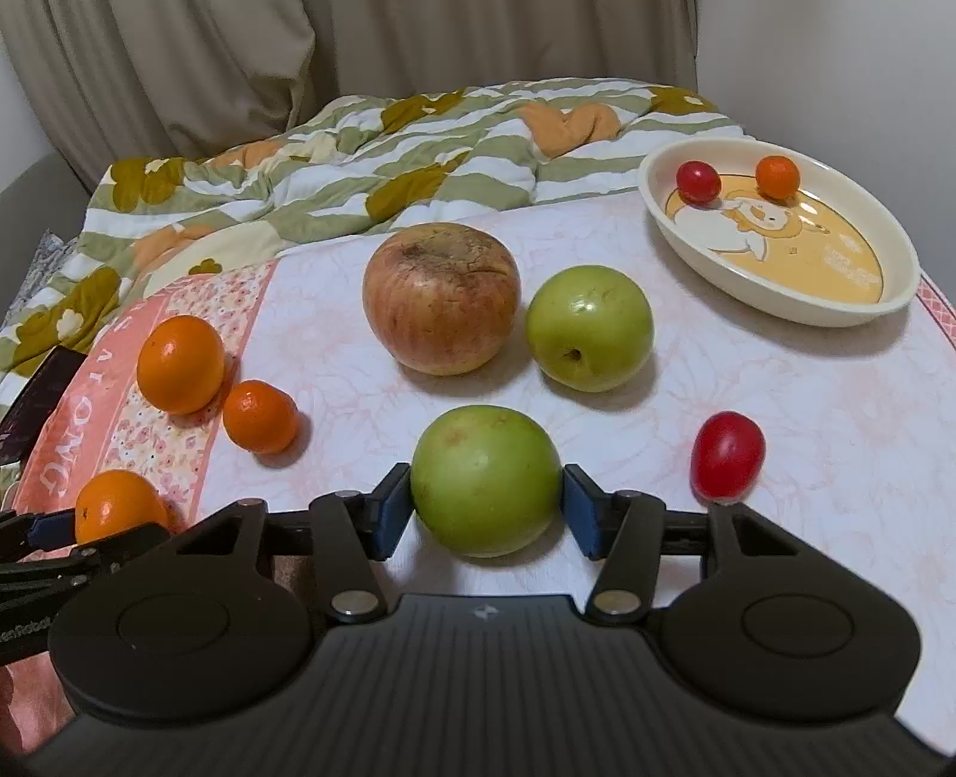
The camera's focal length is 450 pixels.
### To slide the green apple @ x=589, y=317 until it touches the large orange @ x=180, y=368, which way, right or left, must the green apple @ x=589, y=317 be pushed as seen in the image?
left

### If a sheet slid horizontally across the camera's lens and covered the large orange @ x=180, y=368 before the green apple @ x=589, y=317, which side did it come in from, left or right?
left

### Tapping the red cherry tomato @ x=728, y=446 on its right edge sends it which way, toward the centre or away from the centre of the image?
toward the centre

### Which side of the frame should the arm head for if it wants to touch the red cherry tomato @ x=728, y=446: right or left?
right

